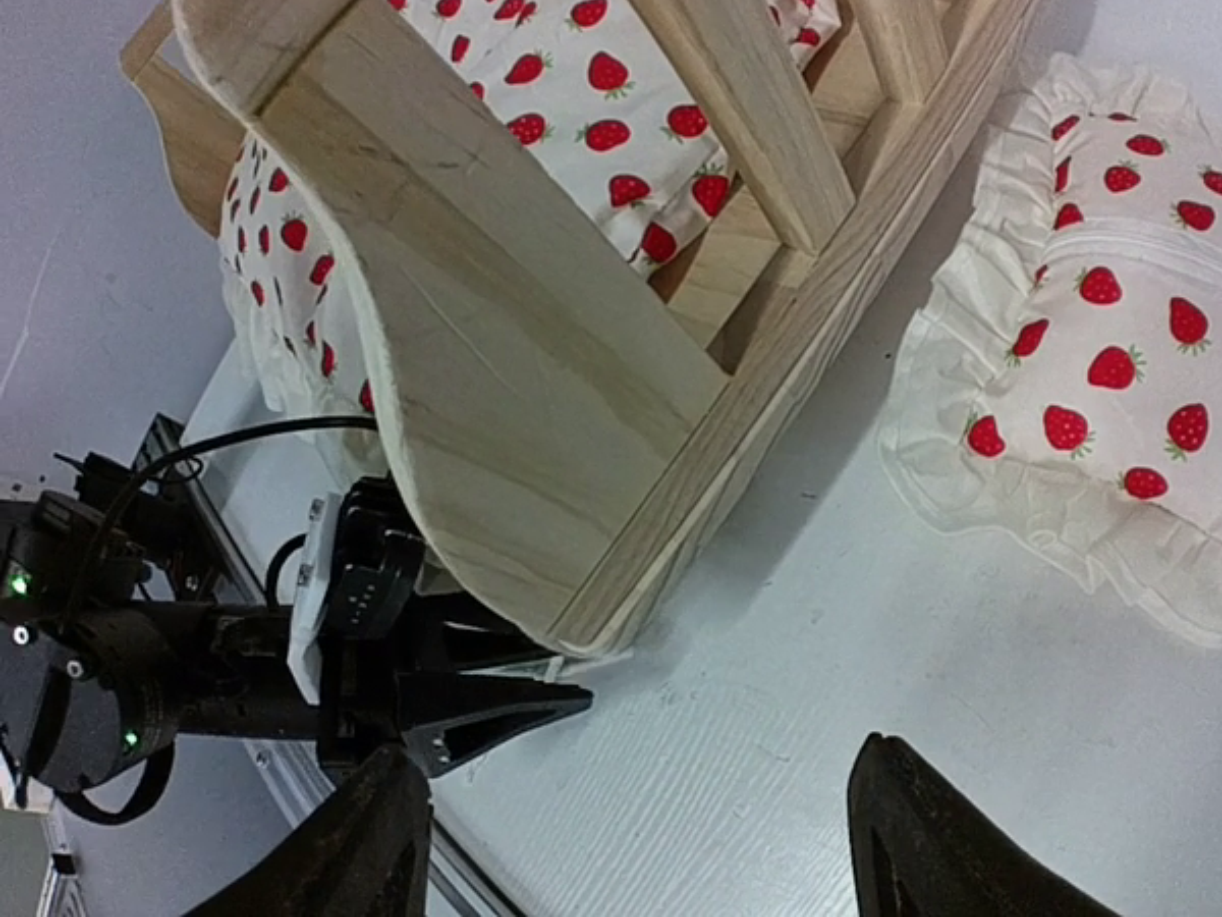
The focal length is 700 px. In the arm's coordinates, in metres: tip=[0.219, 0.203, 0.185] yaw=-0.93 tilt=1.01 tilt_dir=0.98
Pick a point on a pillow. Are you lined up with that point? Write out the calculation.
Pillow: pixel (1096, 398)
Going straight down, the gripper lands at: (877, 753)
Error right in the picture ≈ 0.106 m
Error up in the picture ≈ 0.107 m
Picture right, in the arm's axes = (cos(yaw), sin(yaw)) = (cos(-0.93), sin(-0.93)) = (0.598, -0.802)
Picture up, in the arm's axes = (-sin(yaw), cos(yaw)) = (0.802, 0.598)
Move = error right × picture right + error up × picture up = 0.106 × (0.598, -0.802) + 0.107 × (0.802, 0.598) = (0.149, -0.021) m
Goal = tip + move = (0.219, 0.203) + (0.149, -0.021) = (0.368, 0.182) m
Distance to move = √(0.149² + (-0.021)²) = 0.150 m
Lined up (within 0.02 m)? 0.150 ≥ 0.02, so no
